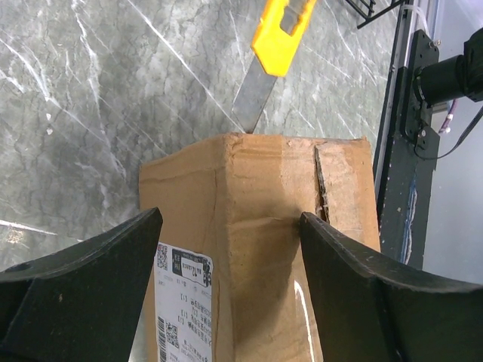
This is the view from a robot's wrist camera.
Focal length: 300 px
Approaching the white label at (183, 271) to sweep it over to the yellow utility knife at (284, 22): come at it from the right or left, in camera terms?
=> left
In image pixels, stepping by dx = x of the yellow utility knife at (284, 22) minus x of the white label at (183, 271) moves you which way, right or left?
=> right
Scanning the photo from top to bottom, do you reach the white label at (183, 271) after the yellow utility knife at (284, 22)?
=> yes
